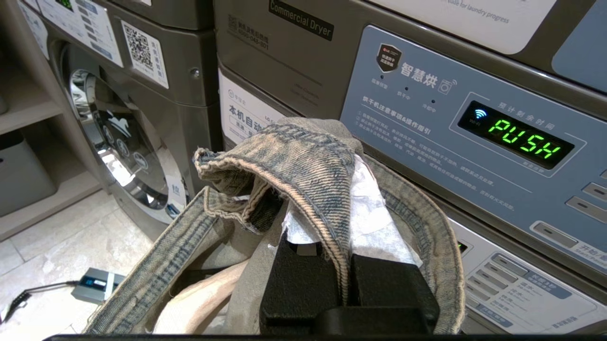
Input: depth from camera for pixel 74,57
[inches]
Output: Approximately 27.6 in.
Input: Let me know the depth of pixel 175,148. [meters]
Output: The camera is 0.638 m from pixel 175,148.
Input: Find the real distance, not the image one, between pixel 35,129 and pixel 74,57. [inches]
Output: Around 41.7 in.
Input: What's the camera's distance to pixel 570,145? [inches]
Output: Close to 7.8 in.
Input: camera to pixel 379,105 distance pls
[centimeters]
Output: 26.9 cm, roughly.
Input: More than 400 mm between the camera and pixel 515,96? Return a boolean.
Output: false
